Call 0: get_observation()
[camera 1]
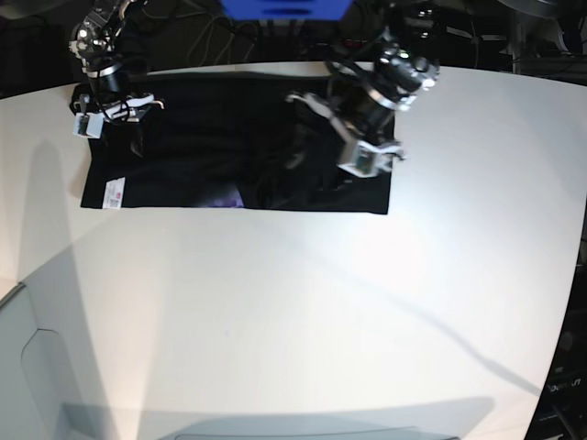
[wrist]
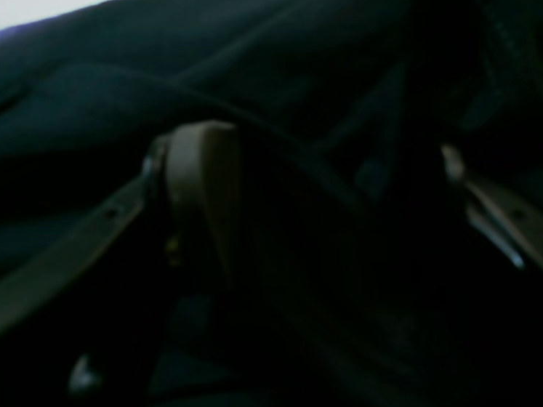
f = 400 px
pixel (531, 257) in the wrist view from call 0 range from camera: 6.3 centimetres
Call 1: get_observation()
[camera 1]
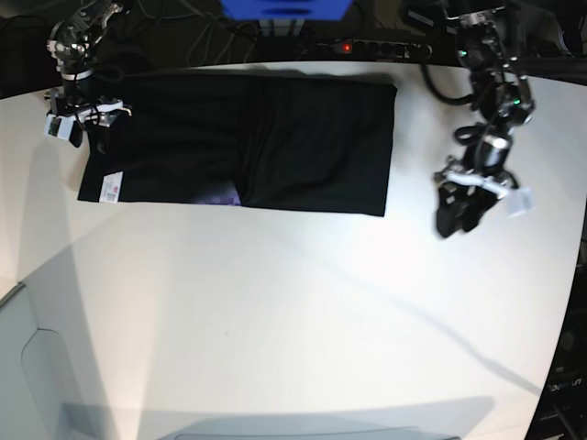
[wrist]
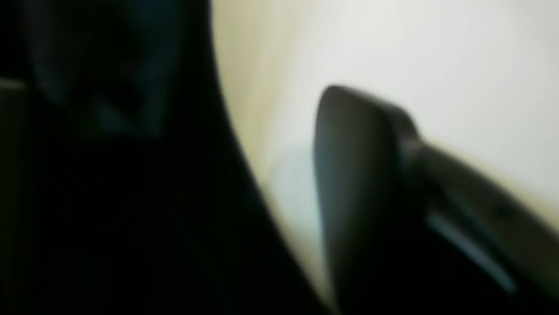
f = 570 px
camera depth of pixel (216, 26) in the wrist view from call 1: 12.7 centimetres
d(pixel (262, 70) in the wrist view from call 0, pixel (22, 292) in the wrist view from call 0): 8.3 centimetres
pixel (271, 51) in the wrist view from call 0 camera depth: 11.8 centimetres
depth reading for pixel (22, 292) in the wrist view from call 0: 6.5 centimetres
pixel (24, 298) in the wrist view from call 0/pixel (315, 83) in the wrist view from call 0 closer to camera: Pixel (24, 298) in the wrist view from call 0
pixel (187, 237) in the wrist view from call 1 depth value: 10.0 centimetres
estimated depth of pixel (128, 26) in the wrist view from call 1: 11.1 centimetres
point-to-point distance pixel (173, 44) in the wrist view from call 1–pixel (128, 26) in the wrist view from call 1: 1.0 centimetres
